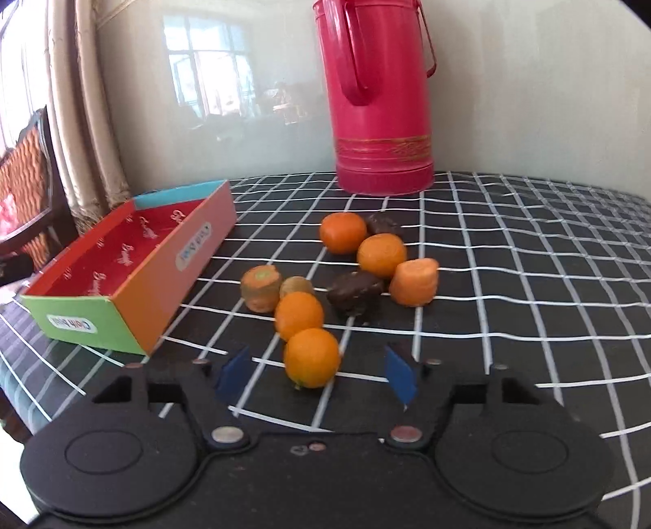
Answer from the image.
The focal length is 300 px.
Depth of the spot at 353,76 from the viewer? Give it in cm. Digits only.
29.1
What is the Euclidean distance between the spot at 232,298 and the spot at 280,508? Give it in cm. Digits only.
22.3
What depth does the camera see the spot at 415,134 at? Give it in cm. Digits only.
35.6
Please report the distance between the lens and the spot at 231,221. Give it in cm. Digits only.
36.2
